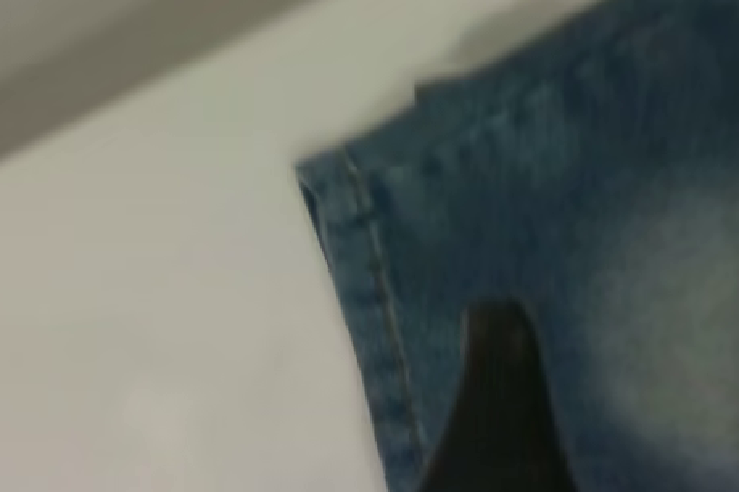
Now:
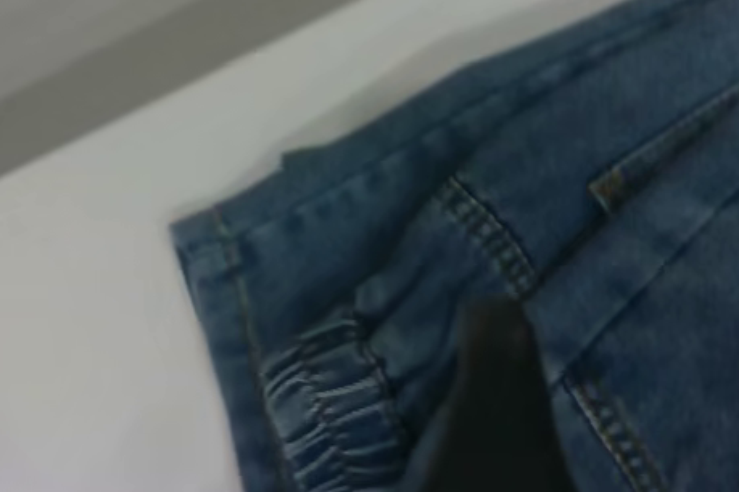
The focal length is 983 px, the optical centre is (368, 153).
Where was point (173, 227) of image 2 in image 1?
[298, 166]
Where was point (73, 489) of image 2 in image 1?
[199, 440]
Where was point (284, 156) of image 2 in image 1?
[417, 88]
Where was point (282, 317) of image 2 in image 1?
[418, 267]
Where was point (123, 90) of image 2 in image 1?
[243, 17]
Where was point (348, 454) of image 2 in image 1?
hidden
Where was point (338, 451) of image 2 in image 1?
hidden
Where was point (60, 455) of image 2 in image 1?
[185, 404]
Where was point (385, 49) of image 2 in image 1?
out of view
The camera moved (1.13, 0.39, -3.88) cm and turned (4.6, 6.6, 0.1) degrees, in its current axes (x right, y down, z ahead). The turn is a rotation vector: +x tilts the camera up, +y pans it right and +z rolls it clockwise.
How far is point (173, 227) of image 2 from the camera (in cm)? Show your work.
In image 1: (298, 166)
Lens distortion: small
Corrected for the turn = (298, 166) rotated by (-4.6, -6.6, -0.1) degrees = (182, 246)
Parallax in y = 246 - 227 = 19 px
Pixels from centre = 246 - 153 = 93 px
Depth = (focal length × move down - pixels from centre × move ahead) / parallax = (983 × 0.39 - 93 × (-3.88)) / 19 = (383.37 - (-360.84)) / 19 = 744.21 / 19 = 39.2 cm
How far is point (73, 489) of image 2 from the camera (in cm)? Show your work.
In image 1: (199, 440)
Lens distortion: small
Corrected for the turn = (199, 440) rotated by (-4.6, -6.6, -0.1) degrees = (74, 538)
Parallax in y = 538 - 489 = 49 px
Pixels from centre = 538 - 153 = 385 px
Depth = (focal length × move down - pixels from centre × move ahead) / parallax = (983 × 0.39 - 385 × (-3.88)) / 49 = (383.37 - (-1493.8)) / 49 = 1877.17 / 49 = 38.3 cm
